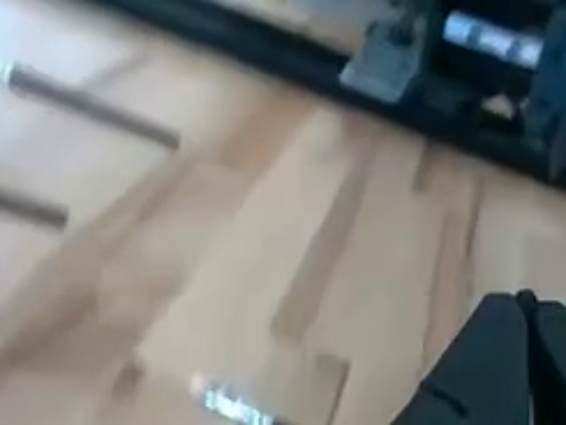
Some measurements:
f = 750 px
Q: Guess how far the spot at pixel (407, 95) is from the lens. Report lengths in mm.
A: Somewhere near 589 mm.
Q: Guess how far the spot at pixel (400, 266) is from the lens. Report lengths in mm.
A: Somewhere near 431 mm.
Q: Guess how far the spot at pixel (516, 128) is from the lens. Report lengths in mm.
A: Somewhere near 599 mm.
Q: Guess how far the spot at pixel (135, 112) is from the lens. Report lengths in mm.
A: Somewhere near 501 mm.
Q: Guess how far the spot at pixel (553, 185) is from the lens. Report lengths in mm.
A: Somewhere near 571 mm.
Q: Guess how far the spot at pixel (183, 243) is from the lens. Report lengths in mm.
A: Somewhere near 402 mm.
